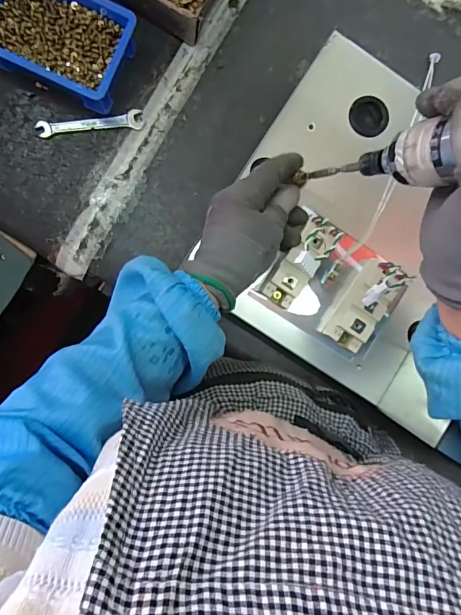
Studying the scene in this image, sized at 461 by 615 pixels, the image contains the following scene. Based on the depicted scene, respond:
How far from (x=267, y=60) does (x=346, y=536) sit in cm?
48.5

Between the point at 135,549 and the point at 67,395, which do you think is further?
the point at 67,395

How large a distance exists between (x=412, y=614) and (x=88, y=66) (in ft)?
1.69

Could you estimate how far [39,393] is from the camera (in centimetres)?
30.2

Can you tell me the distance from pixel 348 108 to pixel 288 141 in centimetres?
7.5

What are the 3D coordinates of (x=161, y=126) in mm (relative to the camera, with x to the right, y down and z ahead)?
(-80, -211, 480)

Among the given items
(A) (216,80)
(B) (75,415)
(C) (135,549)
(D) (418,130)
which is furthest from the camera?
(A) (216,80)

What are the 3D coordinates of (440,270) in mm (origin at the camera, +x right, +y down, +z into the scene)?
(132, -24, 273)

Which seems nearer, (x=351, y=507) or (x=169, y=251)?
(x=351, y=507)

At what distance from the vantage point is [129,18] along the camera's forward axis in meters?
0.42

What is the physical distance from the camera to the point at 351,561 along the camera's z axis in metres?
0.19

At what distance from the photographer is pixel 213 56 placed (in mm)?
483

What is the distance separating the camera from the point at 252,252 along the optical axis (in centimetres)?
36.4

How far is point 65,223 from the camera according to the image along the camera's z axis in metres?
0.47

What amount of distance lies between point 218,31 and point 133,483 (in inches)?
19.44

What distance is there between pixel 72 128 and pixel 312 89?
0.27m

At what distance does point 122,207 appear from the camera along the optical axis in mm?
479

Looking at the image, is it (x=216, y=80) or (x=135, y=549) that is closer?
(x=135, y=549)

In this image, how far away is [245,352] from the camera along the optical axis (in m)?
0.50

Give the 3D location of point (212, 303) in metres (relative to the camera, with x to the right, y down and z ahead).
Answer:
(-0.015, -0.004, 0.355)

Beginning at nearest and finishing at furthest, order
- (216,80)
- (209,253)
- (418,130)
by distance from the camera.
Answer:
(418,130), (209,253), (216,80)

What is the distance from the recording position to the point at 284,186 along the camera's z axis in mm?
392

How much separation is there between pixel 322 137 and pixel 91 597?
0.43 metres
